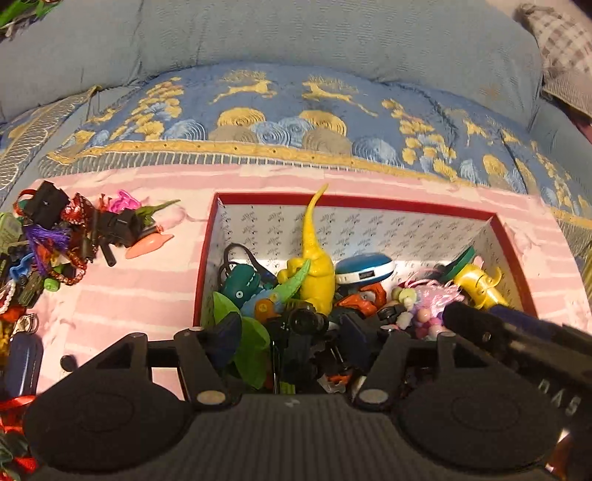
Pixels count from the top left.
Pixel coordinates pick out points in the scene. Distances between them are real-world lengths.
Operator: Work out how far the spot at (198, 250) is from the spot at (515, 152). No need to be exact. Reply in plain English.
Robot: The spot at (198, 250) and the spot at (515, 152) sit about 792 millimeters from each other.
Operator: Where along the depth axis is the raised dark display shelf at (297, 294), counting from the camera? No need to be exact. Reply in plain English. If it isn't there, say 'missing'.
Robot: missing
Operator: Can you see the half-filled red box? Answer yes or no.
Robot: Yes.
